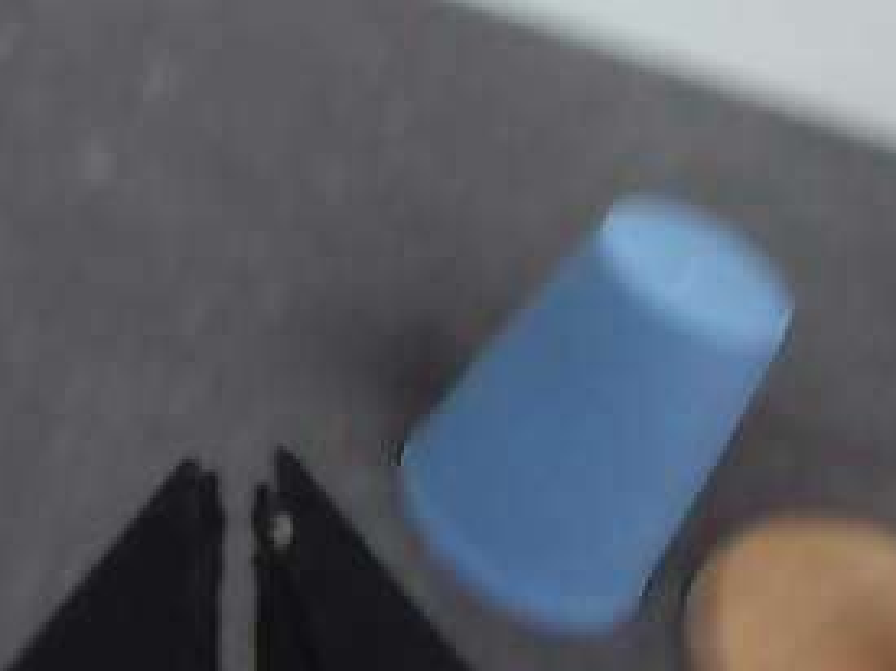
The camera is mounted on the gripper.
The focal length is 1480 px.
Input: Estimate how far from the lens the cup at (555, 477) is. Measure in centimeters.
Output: 42 centimeters
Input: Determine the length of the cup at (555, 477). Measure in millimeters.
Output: 131 millimeters
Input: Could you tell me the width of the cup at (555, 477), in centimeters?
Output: 7 centimeters
